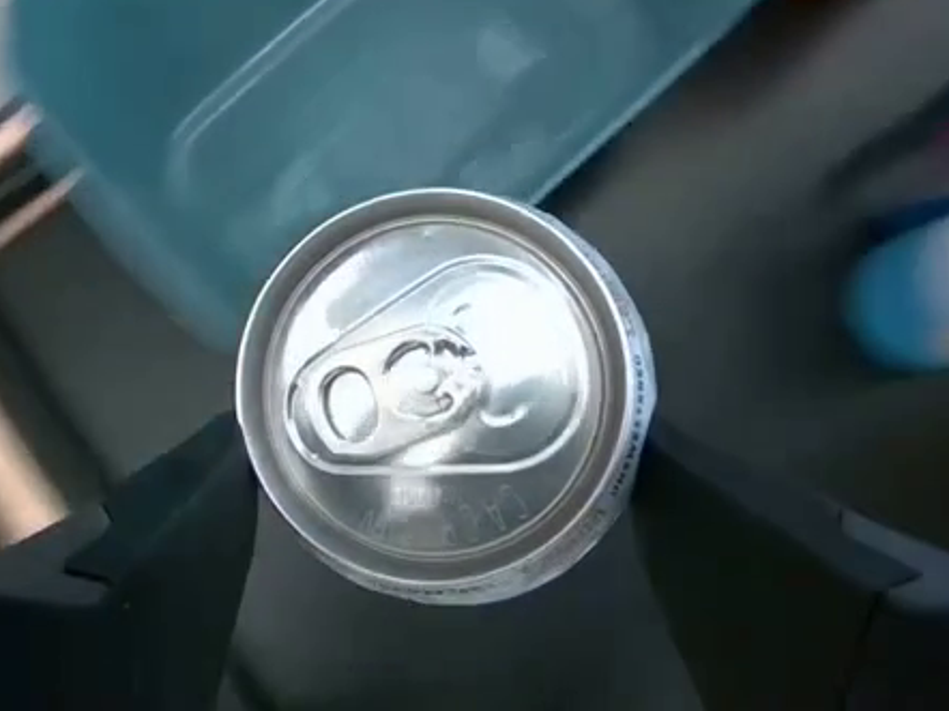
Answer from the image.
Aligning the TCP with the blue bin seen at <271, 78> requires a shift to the left.
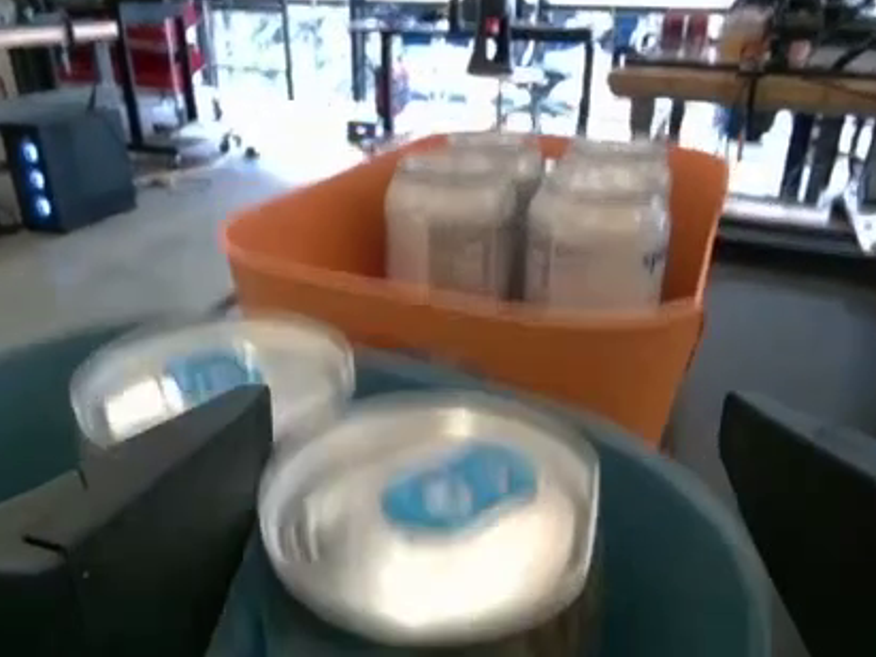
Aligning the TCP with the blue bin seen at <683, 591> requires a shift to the right.
